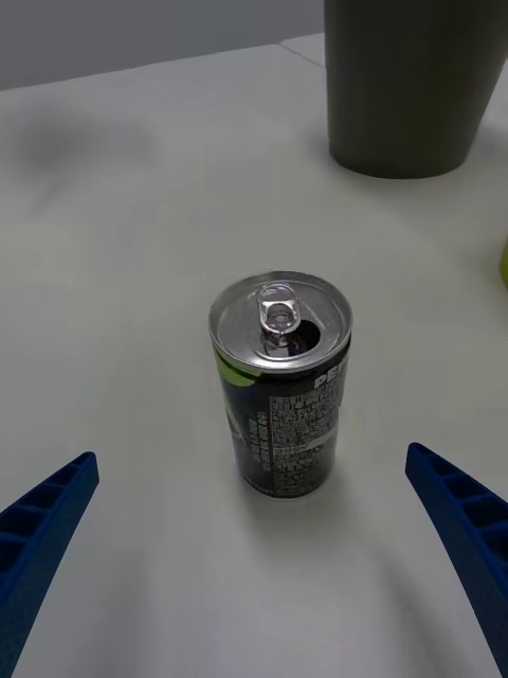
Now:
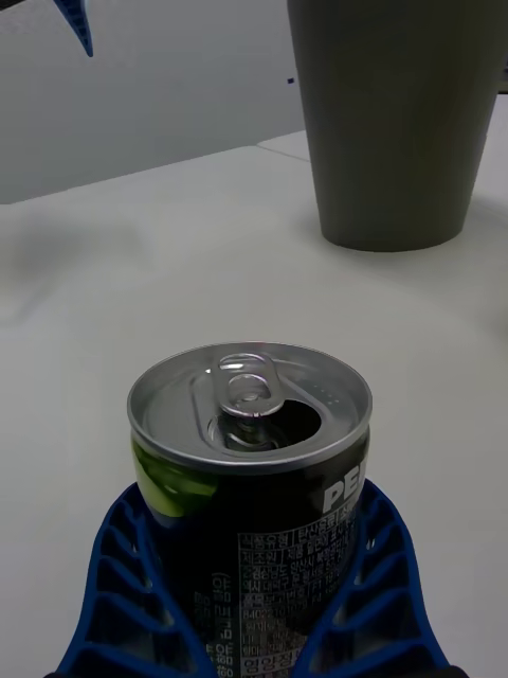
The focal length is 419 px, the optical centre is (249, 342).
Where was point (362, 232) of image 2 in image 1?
[367, 156]
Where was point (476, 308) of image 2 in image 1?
[458, 240]
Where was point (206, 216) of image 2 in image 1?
[218, 124]
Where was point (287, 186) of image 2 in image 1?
[302, 98]
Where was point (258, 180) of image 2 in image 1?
[273, 88]
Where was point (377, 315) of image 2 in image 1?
[368, 238]
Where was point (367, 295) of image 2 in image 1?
[363, 219]
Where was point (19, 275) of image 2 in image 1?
[33, 172]
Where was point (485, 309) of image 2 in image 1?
[465, 242]
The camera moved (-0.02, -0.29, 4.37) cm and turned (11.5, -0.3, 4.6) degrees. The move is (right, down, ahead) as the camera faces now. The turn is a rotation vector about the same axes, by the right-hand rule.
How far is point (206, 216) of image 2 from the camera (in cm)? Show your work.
Same point in image 1: (218, 124)
Lens distortion: small
Without the rotation = (218, 124) rotated by (-11.5, 0.3, -4.6) degrees = (210, 225)
Disparity in y = 225 − 216 = 9 px, too small to triangulate
Depth ≈ 57.5 cm
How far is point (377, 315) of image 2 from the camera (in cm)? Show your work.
Same point in image 1: (368, 238)
Lens distortion: small
Without the rotation = (368, 238) rotated by (-11.5, 0.3, -4.6) degrees = (362, 315)
Disparity in x = 362 − 377 = -15 px
Pixels from centre = 362 − 249 = 113 px
Depth = (focal length × move right − pixels from centre × move ahead) ÷ disparity = (419 × (-0.02) − 113 × 4.37) ÷ (-15) = (-8.38 − 493.81) ÷ (-15) = -502.19 ÷ (-15) = 33.5 cm
